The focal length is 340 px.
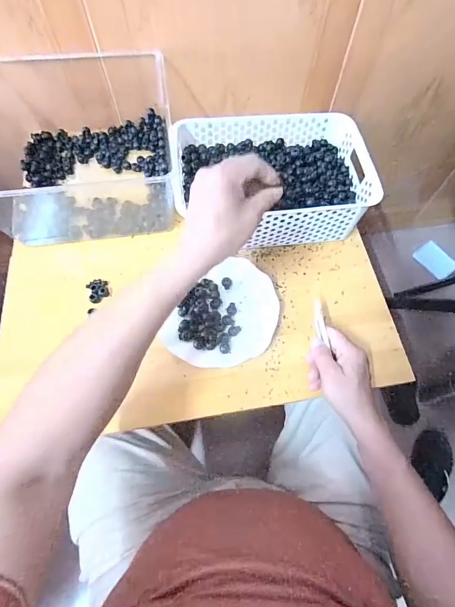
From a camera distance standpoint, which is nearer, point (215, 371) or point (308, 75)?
point (215, 371)

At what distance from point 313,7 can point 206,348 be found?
614mm

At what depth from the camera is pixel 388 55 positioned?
0.67 m

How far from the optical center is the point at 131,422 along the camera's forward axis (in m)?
0.47

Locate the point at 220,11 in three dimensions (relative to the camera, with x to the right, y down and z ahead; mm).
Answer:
(-10, -506, 582)

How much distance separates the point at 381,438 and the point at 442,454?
674 millimetres

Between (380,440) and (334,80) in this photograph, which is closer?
(380,440)

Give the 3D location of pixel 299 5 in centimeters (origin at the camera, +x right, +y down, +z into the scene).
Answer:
(12.6, -51.8, 57.7)

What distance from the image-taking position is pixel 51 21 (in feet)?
1.78

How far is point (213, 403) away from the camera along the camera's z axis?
0.48 m

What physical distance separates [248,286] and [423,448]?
770 millimetres

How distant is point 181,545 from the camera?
35.1 cm

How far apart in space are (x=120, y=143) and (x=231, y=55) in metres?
0.27

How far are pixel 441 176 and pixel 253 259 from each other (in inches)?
34.75

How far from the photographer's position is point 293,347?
512mm

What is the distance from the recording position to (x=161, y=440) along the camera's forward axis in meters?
0.55

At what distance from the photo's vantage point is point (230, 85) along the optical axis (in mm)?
667

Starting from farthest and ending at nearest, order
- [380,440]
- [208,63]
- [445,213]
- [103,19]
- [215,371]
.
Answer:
[445,213]
[208,63]
[103,19]
[215,371]
[380,440]

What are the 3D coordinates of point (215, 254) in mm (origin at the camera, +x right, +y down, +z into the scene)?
(-10, -48, 333)

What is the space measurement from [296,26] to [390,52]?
0.715 ft

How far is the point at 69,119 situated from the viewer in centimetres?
68.1

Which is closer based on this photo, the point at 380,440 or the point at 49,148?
the point at 380,440

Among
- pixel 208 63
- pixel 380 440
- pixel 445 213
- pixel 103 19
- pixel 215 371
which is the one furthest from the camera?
pixel 445 213
